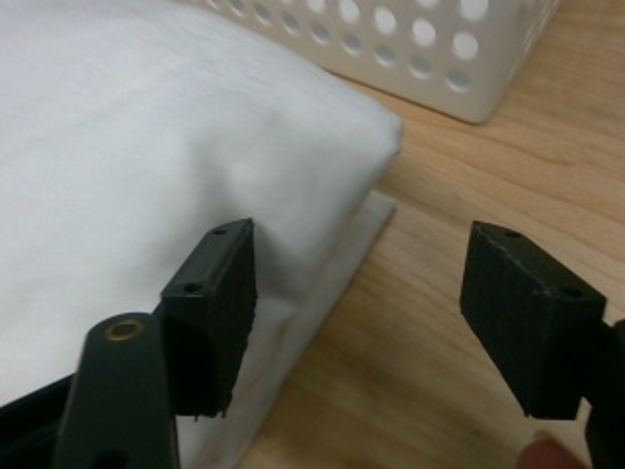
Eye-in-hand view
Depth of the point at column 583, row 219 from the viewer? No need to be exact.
14 cm
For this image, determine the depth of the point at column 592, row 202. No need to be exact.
15 cm
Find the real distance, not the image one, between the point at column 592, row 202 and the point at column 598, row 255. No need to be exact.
2 cm
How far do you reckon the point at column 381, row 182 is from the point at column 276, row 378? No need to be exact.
8 cm
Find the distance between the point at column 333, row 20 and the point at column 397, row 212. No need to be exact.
8 cm
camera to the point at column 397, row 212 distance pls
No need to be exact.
15 cm
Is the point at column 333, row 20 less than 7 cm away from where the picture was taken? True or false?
False
